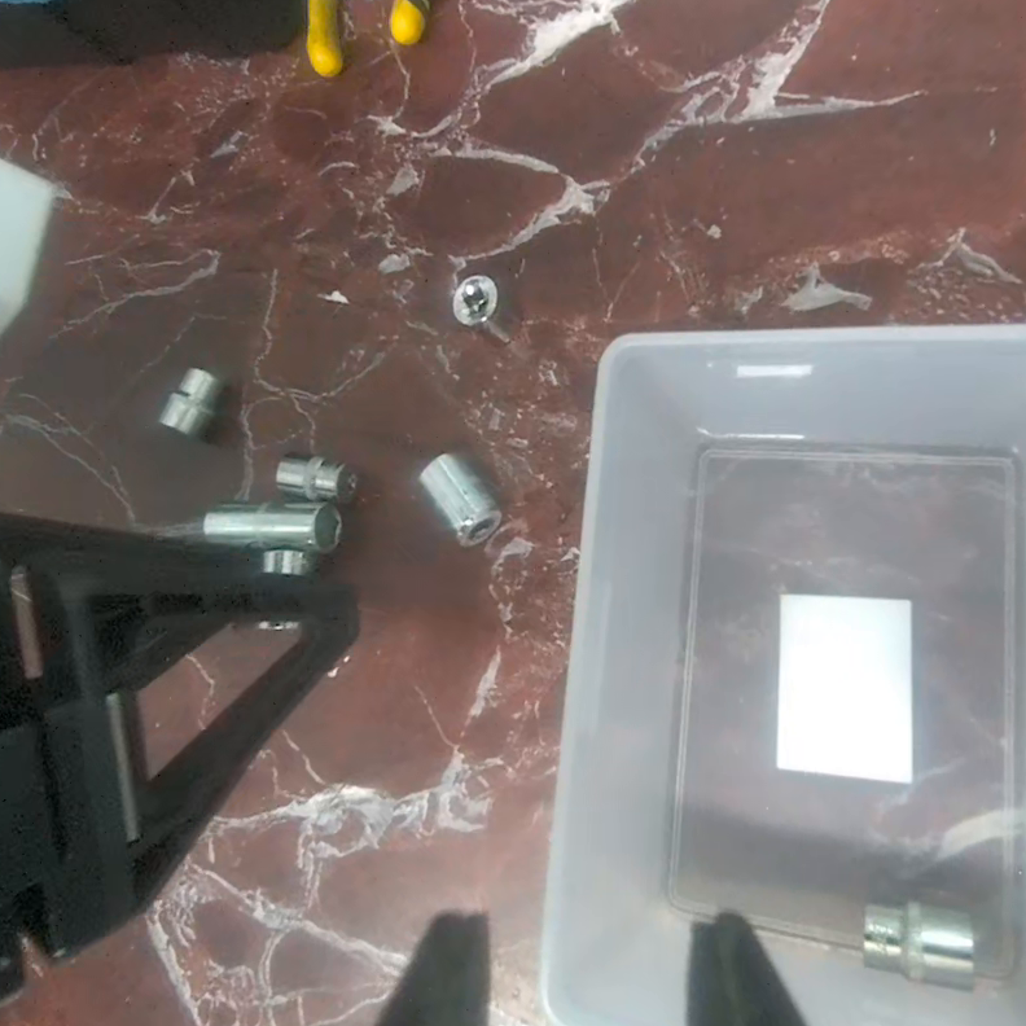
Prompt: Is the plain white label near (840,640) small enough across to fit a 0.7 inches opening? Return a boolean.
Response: False

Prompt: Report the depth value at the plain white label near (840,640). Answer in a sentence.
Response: The camera is separated from the plain white label near (840,640) by 9.7 inches.

